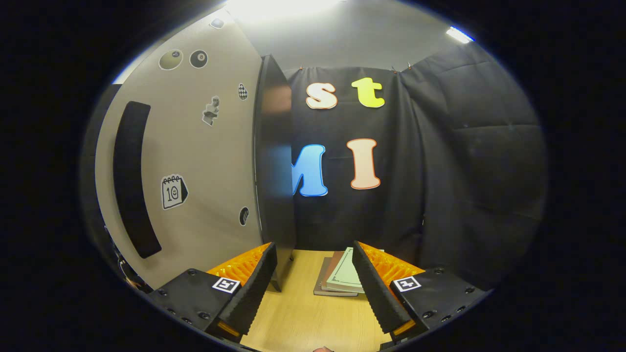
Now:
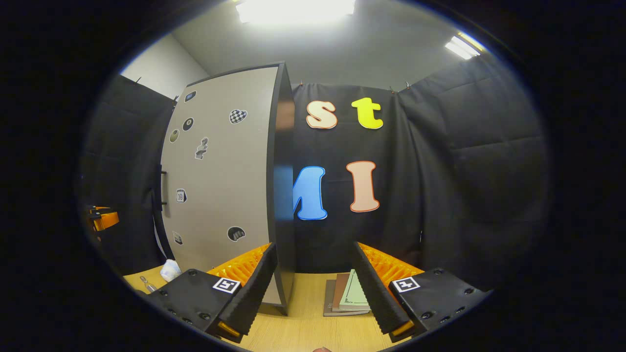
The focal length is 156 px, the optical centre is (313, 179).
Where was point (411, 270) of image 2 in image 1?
on the gripper
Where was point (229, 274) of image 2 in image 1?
on the gripper
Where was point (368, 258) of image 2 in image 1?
on the gripper
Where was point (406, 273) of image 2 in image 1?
on the gripper
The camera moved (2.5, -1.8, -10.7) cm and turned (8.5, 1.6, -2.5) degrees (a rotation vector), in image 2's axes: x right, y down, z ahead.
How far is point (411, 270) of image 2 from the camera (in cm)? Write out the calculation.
Match in image 1: it moves with the camera, so can't triangulate
Depth by eye ≈ 7.8 cm
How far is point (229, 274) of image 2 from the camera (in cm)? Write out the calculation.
Match in image 1: it moves with the camera, so can't triangulate
Depth by eye ≈ 7.7 cm
